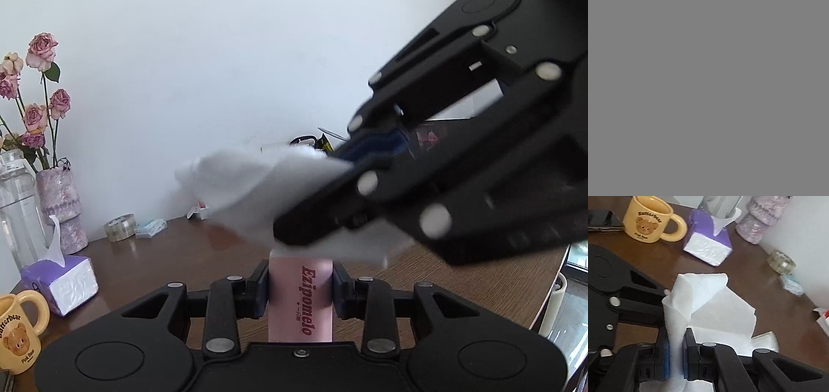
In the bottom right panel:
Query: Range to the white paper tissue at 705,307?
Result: 15.2 centimetres
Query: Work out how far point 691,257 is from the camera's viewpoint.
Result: 56.0 centimetres
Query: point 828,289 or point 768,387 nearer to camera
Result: Point 768,387
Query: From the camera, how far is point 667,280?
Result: 45.2 centimetres
